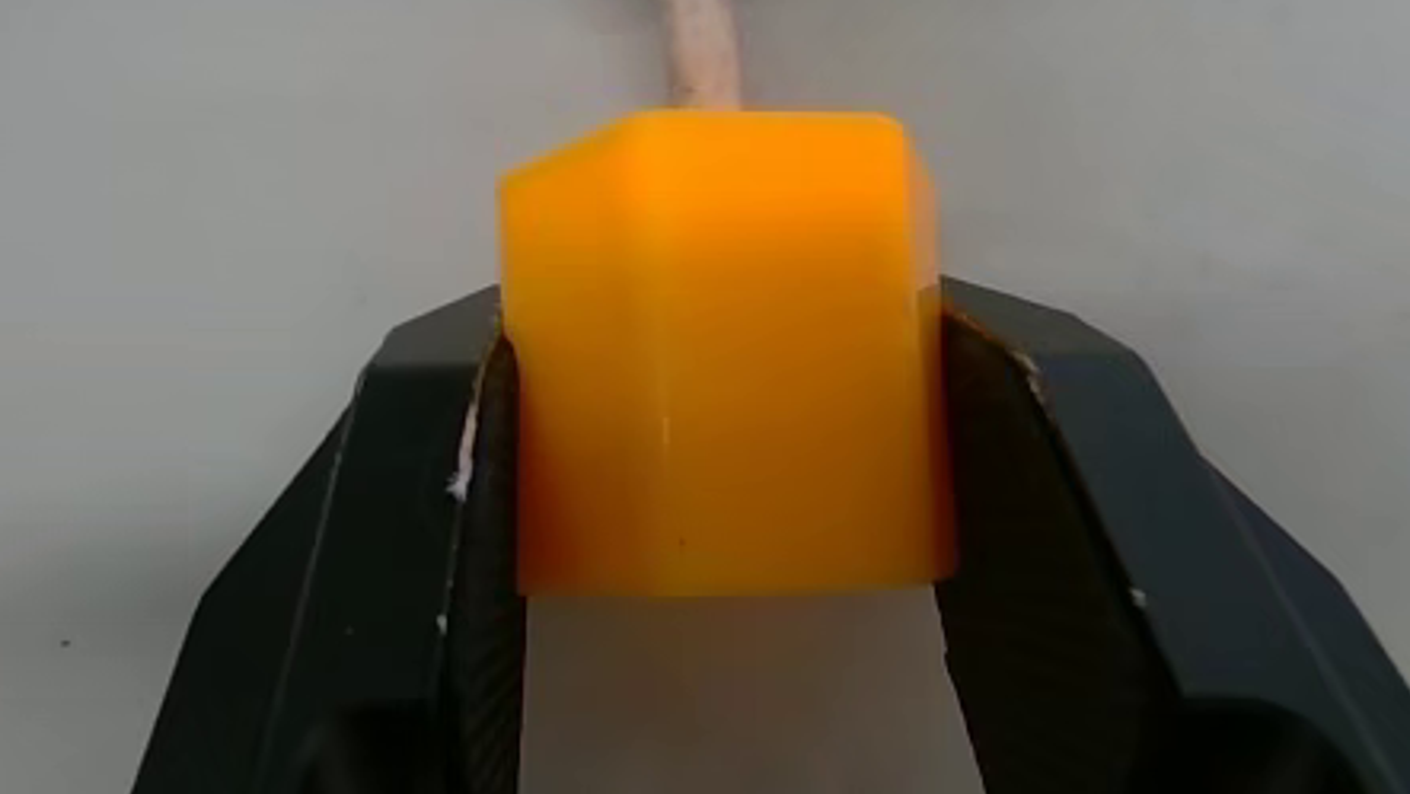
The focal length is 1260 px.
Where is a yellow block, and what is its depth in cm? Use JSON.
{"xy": [719, 317], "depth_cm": 7.6}
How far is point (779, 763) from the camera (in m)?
0.09
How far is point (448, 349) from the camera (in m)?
0.08
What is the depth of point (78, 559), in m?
0.10
